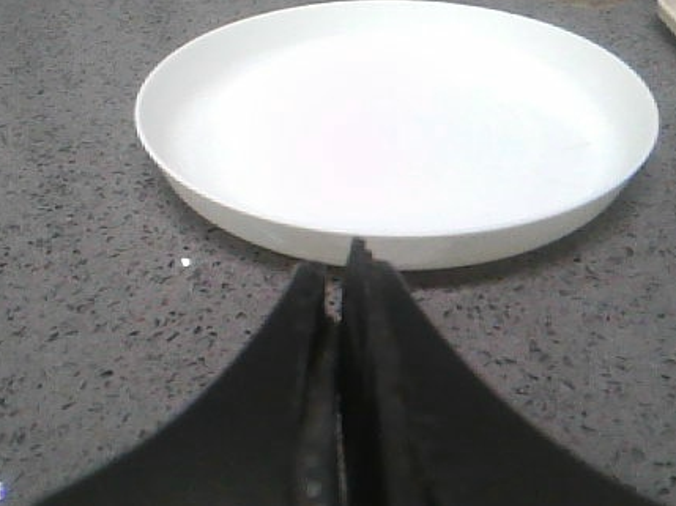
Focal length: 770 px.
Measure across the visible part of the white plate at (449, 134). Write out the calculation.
Physical span ≈ 16.7 cm
Opposite edges: (136, 119), (651, 148)
Span in pixels = √((651 - 136)² + (148 - 119)²) = 516 px
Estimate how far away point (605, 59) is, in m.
0.301
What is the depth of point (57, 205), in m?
0.251
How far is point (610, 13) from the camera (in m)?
0.404
